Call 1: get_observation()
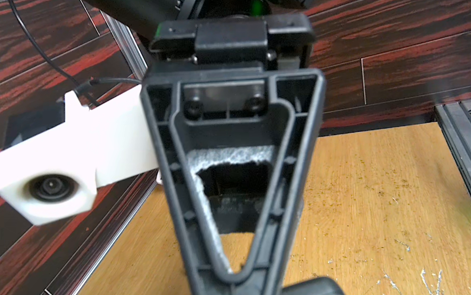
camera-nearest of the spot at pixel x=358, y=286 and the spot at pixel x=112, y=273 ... the spot at pixel x=358, y=286
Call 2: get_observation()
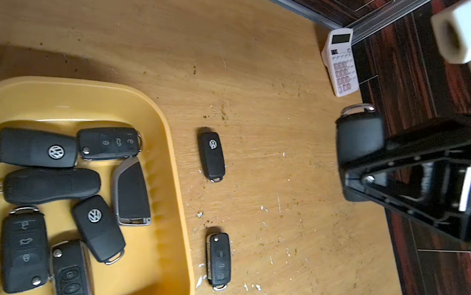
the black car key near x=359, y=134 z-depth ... 0.19 meters
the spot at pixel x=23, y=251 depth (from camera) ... 0.24 meters
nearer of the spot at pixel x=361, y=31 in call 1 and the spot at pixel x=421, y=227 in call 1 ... the spot at pixel x=421, y=227 in call 1
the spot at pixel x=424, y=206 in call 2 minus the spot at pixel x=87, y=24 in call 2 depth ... -0.17 meters
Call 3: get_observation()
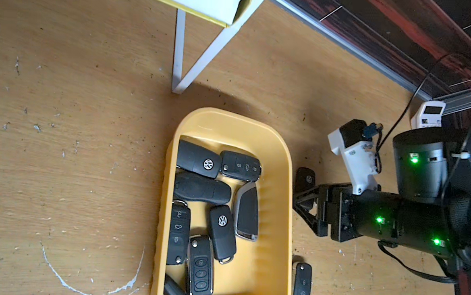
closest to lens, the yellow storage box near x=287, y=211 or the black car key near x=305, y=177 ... the yellow storage box
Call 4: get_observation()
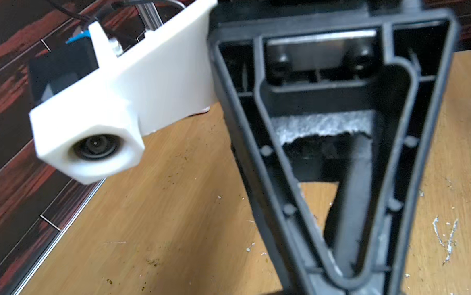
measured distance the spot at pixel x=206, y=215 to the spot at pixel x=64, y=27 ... 0.47 meters
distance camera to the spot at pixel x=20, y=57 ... 0.50 meters
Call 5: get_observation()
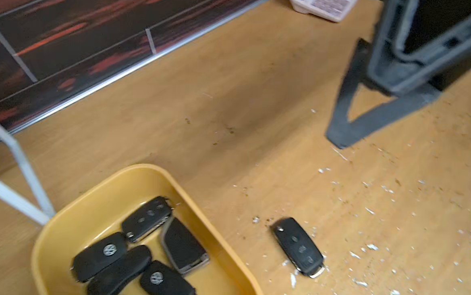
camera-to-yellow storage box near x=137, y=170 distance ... 0.34 meters
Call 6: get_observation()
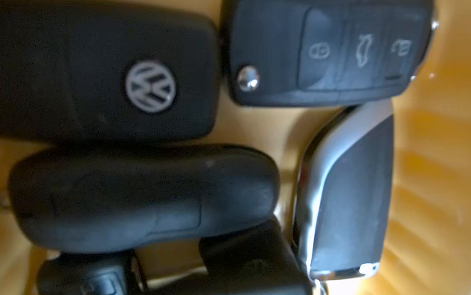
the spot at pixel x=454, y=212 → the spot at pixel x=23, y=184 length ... 0.14 meters
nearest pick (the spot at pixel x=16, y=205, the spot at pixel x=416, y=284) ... the spot at pixel x=16, y=205
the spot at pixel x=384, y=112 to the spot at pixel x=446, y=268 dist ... 0.06 meters
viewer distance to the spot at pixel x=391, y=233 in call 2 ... 0.74 meters
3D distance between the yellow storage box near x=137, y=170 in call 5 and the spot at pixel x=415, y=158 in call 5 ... 0.39 meters
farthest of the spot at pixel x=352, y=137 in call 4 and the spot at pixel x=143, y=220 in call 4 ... the spot at pixel x=143, y=220 in call 4
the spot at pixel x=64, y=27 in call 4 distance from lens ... 0.57 meters
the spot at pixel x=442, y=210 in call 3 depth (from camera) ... 0.26 meters
